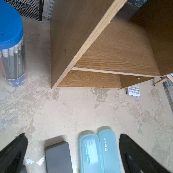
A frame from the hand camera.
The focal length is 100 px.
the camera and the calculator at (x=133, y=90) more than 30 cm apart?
yes
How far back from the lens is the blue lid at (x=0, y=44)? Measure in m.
The depth is 0.111 m.
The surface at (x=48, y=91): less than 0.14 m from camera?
no
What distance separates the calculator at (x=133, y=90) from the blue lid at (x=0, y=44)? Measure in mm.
I get 524 mm.
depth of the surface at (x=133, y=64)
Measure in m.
It's about 0.280 m away.
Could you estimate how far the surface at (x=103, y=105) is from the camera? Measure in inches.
The camera is 16.3 in from the surface at (x=103, y=105).
